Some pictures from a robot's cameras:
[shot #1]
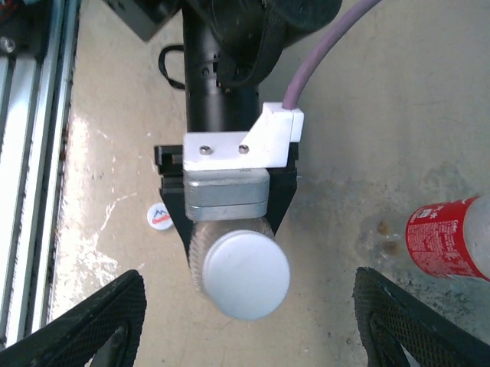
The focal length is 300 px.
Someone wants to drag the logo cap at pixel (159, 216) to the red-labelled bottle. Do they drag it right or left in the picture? Right.
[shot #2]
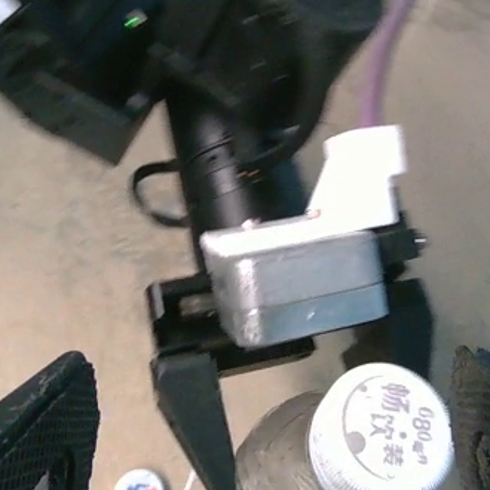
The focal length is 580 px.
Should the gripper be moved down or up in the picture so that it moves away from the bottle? Up.
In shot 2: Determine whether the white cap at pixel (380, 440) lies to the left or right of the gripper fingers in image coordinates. Right.
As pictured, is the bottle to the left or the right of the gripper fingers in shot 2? Right.
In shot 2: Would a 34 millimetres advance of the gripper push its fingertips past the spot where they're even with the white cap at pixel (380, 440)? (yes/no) Yes.
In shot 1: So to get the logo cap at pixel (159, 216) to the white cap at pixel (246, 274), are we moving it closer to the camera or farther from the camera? Closer.
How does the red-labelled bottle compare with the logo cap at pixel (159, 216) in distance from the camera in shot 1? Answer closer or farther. Closer.
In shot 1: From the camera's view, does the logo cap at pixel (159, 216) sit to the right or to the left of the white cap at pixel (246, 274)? Left.
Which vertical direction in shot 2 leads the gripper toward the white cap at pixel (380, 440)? Down.
